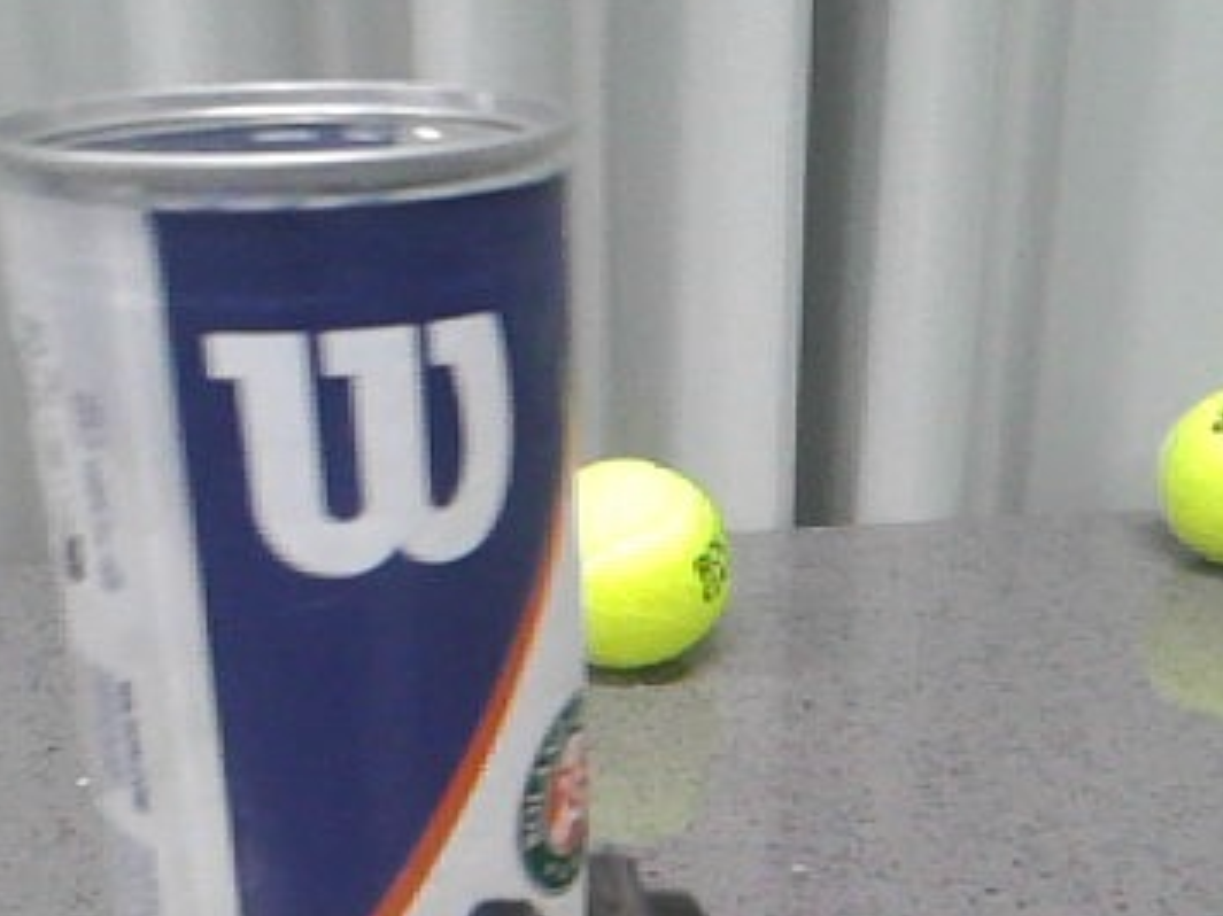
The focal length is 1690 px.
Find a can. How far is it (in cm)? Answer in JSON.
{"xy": [291, 339], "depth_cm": 19.3}
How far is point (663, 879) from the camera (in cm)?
44.0
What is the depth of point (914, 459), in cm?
68.2
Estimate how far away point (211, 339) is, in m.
0.19
